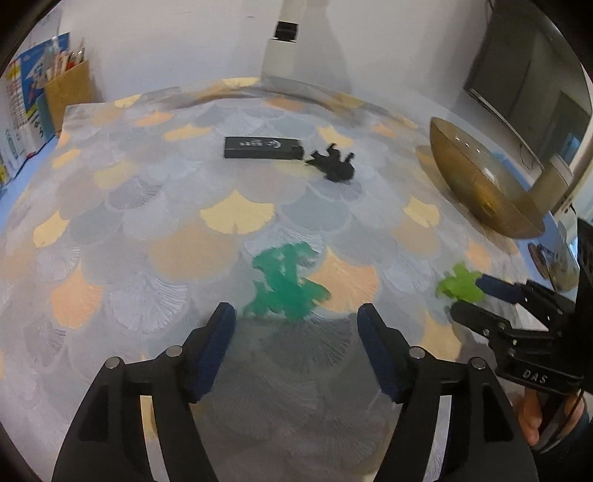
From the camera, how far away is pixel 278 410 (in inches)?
3.75

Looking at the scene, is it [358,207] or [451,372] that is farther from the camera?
[358,207]

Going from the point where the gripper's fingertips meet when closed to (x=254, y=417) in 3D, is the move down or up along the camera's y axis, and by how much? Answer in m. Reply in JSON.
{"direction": "down", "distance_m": 0.051}

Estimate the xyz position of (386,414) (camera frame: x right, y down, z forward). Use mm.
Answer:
(55, 99, 100)

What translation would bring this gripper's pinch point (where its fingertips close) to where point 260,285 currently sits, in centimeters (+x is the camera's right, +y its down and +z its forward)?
(-2.0, -1.1, 0.6)

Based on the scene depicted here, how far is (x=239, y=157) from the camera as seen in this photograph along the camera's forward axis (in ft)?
0.671

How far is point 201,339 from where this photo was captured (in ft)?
0.266

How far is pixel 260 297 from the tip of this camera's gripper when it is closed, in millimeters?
20

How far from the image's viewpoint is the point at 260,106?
0.840 feet

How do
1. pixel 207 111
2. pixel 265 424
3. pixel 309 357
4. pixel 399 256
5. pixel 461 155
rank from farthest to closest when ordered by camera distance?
pixel 207 111
pixel 461 155
pixel 399 256
pixel 309 357
pixel 265 424

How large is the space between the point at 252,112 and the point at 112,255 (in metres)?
0.223

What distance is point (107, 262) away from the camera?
0.118 m

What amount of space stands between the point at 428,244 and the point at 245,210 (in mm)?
170

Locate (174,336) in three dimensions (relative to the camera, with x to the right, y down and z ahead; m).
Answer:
(-0.065, 0.049, 0.106)

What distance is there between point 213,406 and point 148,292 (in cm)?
7.6

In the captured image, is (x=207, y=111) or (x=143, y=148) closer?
(x=143, y=148)

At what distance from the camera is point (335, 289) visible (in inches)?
5.71

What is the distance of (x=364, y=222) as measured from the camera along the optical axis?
0.188 meters

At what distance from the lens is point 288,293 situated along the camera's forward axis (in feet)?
0.450

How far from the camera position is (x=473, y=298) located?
150 mm

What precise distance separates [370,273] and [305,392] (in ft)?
0.309

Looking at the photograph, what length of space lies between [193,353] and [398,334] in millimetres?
82

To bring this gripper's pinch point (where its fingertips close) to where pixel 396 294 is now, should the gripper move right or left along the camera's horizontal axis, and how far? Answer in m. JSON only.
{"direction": "right", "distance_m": 0.075}

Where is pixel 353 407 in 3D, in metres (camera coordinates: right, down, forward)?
(0.033, 0.090, 0.101)

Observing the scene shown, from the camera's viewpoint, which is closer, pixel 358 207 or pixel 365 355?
pixel 365 355

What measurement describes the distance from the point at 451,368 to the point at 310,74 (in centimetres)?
44.6

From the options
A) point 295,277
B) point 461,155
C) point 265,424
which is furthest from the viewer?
point 461,155
